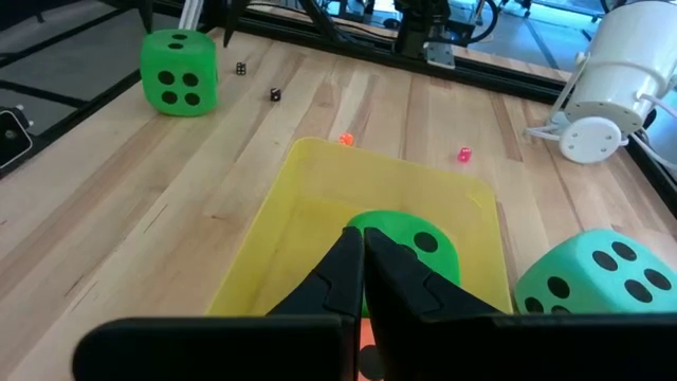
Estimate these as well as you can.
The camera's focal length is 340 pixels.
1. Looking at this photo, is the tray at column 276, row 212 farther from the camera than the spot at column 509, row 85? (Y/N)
N
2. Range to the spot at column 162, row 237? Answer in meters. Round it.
0.30 m
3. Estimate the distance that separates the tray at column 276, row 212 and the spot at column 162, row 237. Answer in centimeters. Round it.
10 cm
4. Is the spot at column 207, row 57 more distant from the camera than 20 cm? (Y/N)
Y
